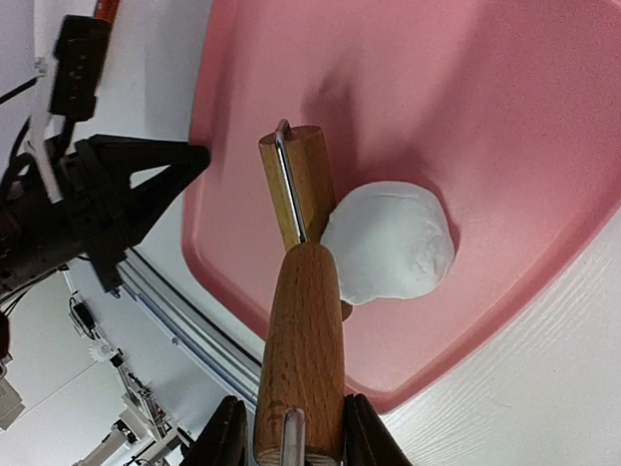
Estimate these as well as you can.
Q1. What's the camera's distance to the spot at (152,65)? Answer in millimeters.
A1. Close to 226mm.

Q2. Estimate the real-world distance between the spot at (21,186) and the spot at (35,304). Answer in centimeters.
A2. It comes to 155cm.

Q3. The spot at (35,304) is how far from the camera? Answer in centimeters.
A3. The depth is 120cm.

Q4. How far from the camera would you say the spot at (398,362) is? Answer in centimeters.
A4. 22cm from the camera.

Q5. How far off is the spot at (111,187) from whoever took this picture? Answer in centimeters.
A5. Around 16cm.

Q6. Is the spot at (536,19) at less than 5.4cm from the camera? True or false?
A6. False.

